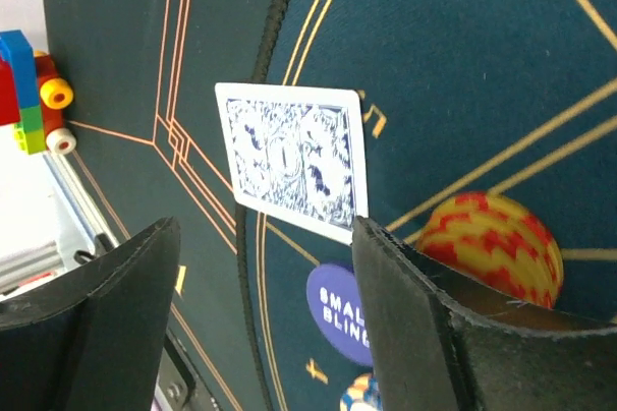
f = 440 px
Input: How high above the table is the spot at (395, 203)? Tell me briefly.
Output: Its height is 0.0 centimeters.
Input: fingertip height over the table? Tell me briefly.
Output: I'd estimate 4.6 centimeters.
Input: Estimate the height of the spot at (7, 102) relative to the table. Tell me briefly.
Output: Its height is 5.7 centimeters.
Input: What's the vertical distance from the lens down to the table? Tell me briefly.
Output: It's 12.0 centimeters up.
